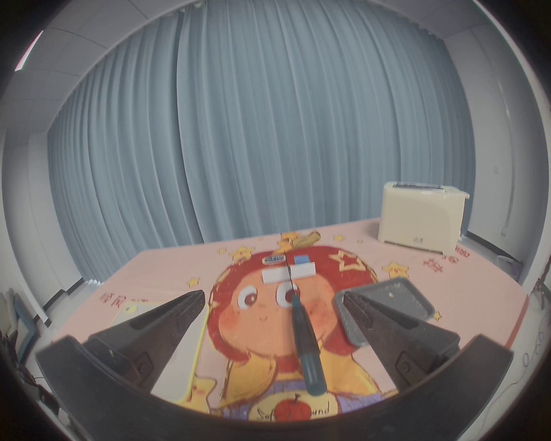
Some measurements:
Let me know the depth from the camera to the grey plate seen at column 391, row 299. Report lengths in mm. 198 millimeters
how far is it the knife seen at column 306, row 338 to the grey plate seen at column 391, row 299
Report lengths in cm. 17.9 centimeters
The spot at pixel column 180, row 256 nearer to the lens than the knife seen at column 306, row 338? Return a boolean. false
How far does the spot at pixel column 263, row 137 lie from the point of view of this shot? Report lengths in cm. 86.2 centimeters
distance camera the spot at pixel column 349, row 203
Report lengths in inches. 41.0 inches
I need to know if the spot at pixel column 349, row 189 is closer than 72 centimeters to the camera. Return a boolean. false
